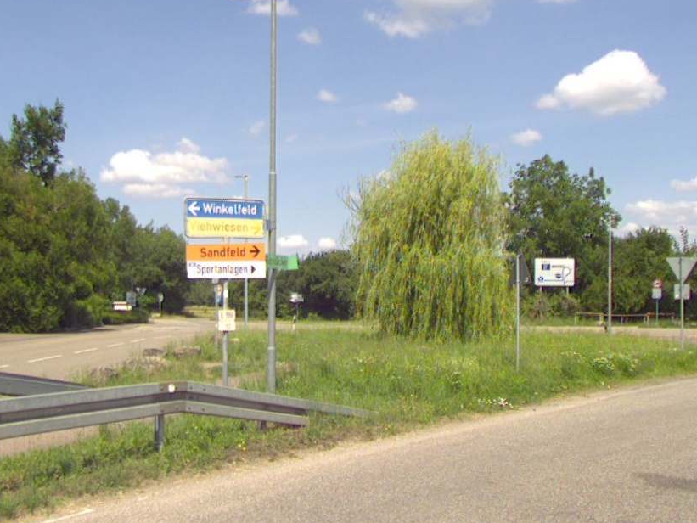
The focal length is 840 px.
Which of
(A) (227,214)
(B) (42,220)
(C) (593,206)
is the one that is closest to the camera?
(A) (227,214)

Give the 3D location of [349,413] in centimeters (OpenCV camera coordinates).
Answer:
(0, 186, 1071)

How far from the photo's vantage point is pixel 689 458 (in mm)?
8975

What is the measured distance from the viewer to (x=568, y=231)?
81626mm

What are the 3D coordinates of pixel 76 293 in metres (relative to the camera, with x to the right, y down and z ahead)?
(-17.84, 1.98, 53.59)

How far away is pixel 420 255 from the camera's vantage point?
36984 millimetres

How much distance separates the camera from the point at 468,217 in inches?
1481

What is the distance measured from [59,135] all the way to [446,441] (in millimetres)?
56054

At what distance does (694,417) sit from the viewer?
12518mm

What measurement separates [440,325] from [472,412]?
24330 millimetres

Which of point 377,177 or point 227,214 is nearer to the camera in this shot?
point 227,214

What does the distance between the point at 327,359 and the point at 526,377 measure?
375cm

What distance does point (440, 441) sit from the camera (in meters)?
9.72

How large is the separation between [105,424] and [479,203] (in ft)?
99.0

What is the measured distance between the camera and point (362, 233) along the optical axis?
39039 mm

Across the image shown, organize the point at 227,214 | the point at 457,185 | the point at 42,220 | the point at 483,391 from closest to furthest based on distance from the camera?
the point at 227,214, the point at 483,391, the point at 457,185, the point at 42,220

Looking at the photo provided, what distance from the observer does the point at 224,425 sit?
884 centimetres

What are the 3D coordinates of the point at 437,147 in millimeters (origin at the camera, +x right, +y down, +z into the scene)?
(3675, -4612, 36680)

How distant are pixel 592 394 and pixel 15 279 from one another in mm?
32578

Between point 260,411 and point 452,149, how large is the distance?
29520mm

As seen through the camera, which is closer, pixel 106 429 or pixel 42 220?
pixel 106 429

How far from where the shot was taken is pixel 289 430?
9.47m

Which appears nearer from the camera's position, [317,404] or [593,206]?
[317,404]
